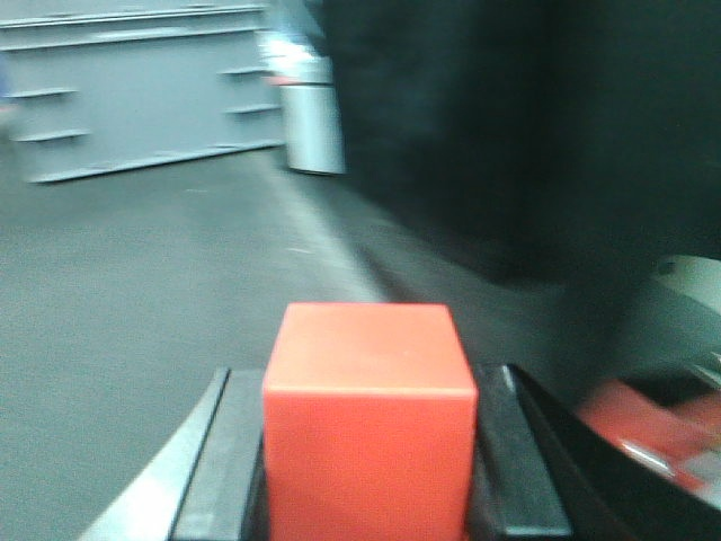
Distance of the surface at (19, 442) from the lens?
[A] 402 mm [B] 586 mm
[A] 402 mm
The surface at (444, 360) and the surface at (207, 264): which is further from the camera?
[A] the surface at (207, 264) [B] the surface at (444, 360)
[A] the surface at (207, 264)
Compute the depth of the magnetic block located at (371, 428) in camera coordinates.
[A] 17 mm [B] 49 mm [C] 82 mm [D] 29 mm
[C] 82 mm
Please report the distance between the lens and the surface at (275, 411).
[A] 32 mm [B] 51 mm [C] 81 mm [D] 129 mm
[C] 81 mm
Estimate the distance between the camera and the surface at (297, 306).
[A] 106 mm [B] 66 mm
[A] 106 mm
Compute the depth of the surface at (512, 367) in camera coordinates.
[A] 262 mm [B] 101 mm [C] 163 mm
[B] 101 mm
